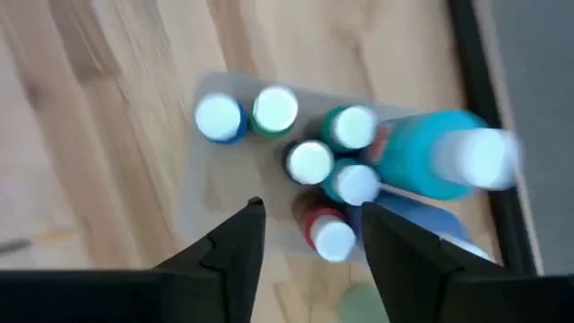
Q: I'd like to know the vertical offset, gripper frame, from my fingers' line to the teal tall bottle at (437,156). In m, please. Leave out the unit. Count down as positive.
A: -0.010
Q: I need the approach-axis distance from the fingertips to the teal tall bottle at (437,156). In m, please. Leave out the unit.
A: 0.035
Q: lateral offset of the teal tall bottle at (437,156) from the gripper fingers, in m? Leave out the unit. Positive means right.
A: 0.060
